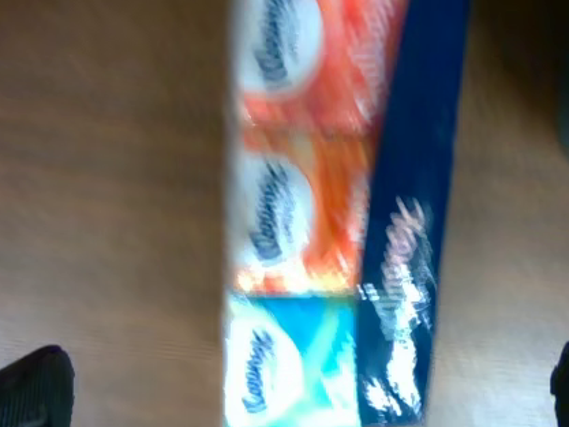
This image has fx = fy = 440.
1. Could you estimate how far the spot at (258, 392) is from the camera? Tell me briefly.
That's 14.7 cm.
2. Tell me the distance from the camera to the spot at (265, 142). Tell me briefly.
Somewhere near 13.6 cm.
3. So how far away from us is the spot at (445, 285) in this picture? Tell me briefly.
Somewhere near 20.2 cm.
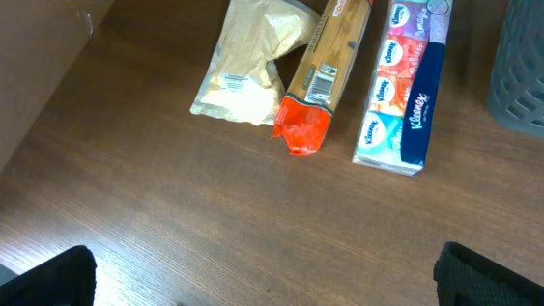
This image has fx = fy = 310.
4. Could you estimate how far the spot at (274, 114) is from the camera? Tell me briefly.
That's 41.0 cm.
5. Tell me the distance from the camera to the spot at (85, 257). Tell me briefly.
Somewhere near 9.3 cm.
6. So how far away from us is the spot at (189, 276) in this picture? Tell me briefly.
Somewhere near 39.2 cm.
